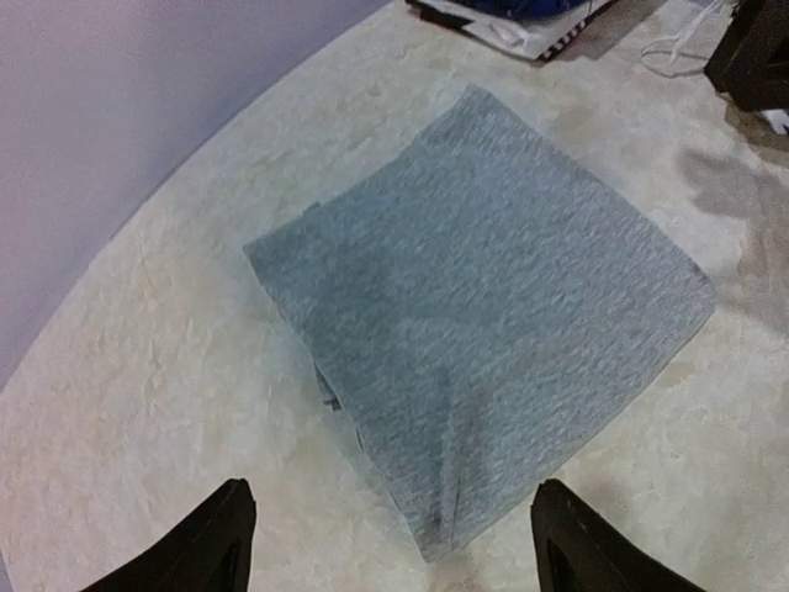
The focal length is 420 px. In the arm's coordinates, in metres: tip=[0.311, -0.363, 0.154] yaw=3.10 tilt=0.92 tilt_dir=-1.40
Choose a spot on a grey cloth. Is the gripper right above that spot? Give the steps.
Grey cloth: at (483, 302)
Going straight down, the gripper lands at: (455, 492)
Error right in the picture ≈ 0.022 m
Error up in the picture ≈ 0.107 m
Picture right, in the arm's axes = (cos(yaw), sin(yaw)) = (cos(3.10), sin(3.10)) = (-0.999, 0.042)
Picture up, in the arm's axes = (-sin(yaw), cos(yaw)) = (-0.042, -0.999)
Move = error right × picture right + error up × picture up = 0.022 × (-0.999, 0.042) + 0.107 × (-0.042, -0.999) = (-0.026, -0.106) m
Goal = tip + move = (0.311, -0.363) + (-0.026, -0.106) = (0.285, -0.469) m
Distance to move = √((-0.026)² + (-0.106)²) = 0.109 m
Lined up (within 0.02 m)? 0.109 ≥ 0.02, so no
